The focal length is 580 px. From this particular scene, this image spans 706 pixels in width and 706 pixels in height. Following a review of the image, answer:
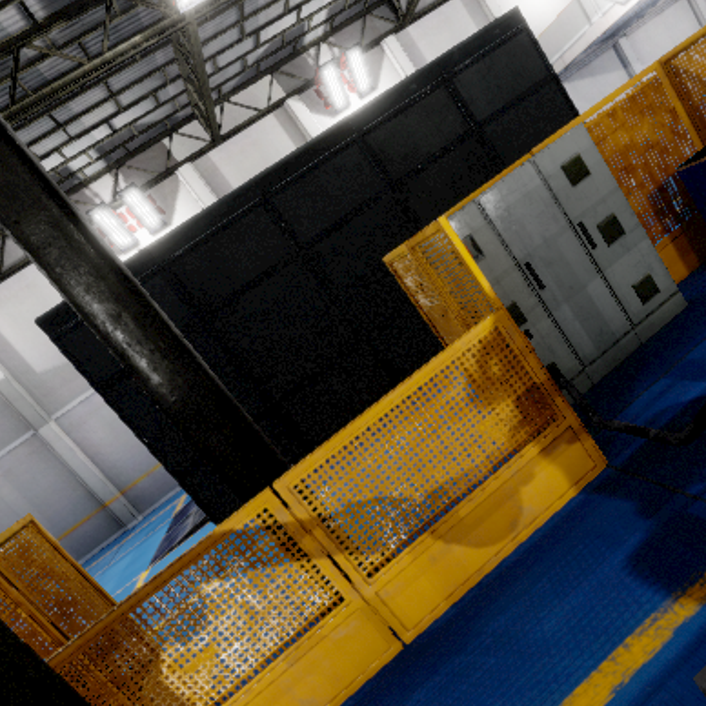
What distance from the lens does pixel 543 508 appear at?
13.6 ft

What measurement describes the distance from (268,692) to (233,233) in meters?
7.77

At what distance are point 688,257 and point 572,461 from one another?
3841 mm

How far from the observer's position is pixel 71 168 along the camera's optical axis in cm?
1804

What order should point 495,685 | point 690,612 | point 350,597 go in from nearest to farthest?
point 690,612 < point 495,685 < point 350,597

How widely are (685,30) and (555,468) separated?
25.4 m

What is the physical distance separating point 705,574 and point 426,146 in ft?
30.7

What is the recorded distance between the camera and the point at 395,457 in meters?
4.00

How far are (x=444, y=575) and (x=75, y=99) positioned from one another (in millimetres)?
14854

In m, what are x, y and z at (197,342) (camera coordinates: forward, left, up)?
(10.22, 2.48, 0.13)

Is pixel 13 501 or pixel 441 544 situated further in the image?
pixel 13 501

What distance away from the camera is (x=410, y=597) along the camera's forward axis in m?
4.02

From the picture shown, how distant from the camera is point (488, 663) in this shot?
3.29 metres

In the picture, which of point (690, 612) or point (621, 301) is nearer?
point (690, 612)

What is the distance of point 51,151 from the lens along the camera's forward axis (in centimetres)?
1642

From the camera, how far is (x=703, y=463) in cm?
347

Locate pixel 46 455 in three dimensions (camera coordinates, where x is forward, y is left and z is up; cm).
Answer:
(1919, 907, -319)

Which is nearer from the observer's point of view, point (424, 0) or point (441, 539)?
point (441, 539)

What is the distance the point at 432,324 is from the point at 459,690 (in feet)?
11.7

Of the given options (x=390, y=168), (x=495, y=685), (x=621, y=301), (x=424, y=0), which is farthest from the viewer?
(x=424, y=0)

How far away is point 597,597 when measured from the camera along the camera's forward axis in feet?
10.2

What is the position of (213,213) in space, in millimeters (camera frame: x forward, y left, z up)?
(10171, 2184, 2259)

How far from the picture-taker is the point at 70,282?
4.59 meters
